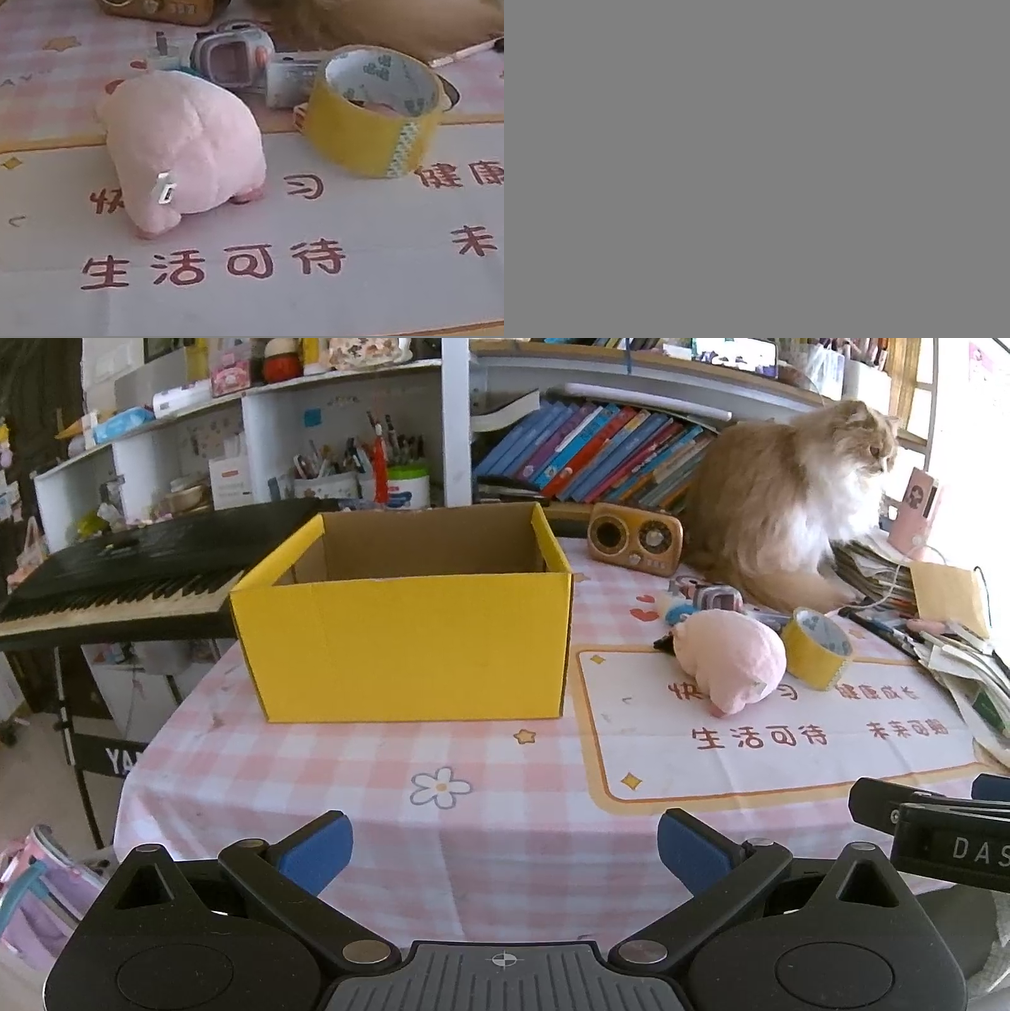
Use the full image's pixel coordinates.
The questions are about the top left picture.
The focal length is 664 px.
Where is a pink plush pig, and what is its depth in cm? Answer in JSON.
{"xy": [182, 156], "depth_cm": 31.9}
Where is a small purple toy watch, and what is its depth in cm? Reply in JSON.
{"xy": [233, 55], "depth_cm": 46.1}
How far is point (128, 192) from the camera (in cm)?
34.1
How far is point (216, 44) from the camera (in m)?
0.457
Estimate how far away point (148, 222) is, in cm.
34.0
